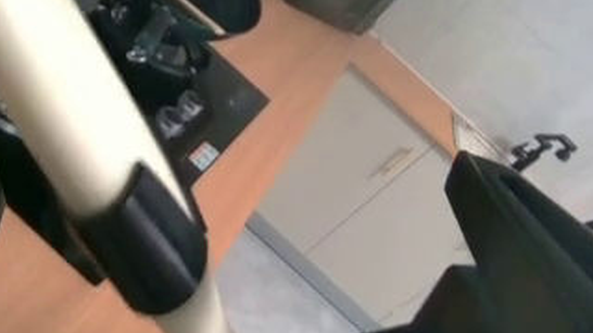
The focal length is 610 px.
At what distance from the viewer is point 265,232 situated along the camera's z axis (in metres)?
2.22

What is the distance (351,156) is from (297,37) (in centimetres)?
63.2

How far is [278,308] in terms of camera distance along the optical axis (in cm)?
207.7

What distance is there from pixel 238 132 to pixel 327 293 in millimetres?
1419

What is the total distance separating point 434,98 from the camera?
213.2 centimetres

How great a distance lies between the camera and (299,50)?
57.31 inches

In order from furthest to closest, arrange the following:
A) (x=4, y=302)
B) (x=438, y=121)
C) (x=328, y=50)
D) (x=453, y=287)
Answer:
(x=438, y=121), (x=328, y=50), (x=4, y=302), (x=453, y=287)

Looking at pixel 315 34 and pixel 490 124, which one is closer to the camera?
pixel 315 34

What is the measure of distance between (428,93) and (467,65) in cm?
14.3

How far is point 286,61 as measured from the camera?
135.0 centimetres

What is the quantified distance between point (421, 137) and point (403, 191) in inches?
7.64

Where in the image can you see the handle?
(37,67)

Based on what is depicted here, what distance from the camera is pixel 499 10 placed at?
6.659ft

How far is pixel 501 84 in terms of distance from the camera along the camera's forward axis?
2106 mm

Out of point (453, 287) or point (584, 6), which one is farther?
point (584, 6)

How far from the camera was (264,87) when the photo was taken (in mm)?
1170

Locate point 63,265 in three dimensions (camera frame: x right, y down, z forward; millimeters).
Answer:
(-219, 93, 541)

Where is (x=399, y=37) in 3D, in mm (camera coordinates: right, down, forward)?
(322, -421, 2115)
